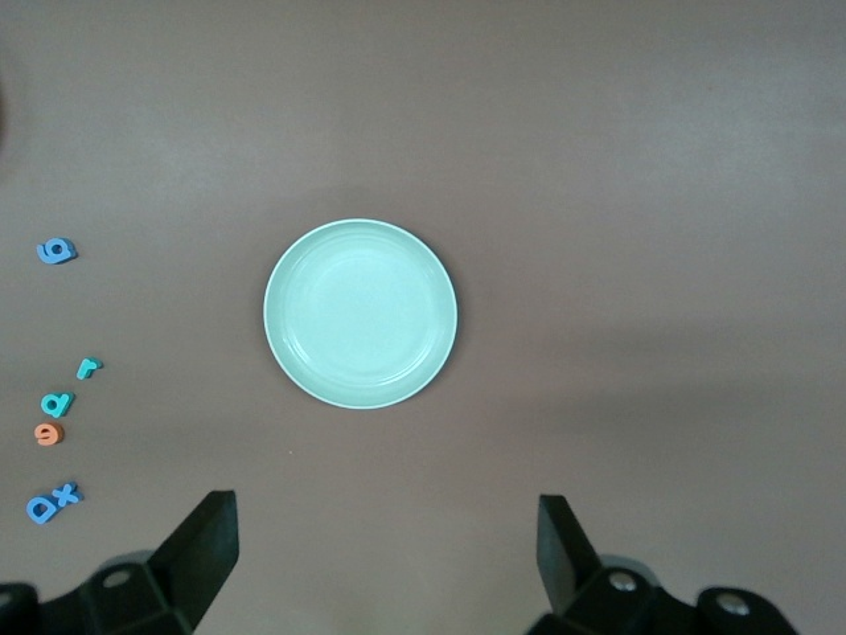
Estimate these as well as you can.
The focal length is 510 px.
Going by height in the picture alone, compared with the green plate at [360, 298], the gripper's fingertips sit lower.
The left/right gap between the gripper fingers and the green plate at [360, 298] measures 2 inches left.
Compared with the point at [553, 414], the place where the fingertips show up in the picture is lower.
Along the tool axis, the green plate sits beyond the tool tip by 15 inches.
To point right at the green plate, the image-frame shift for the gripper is up.
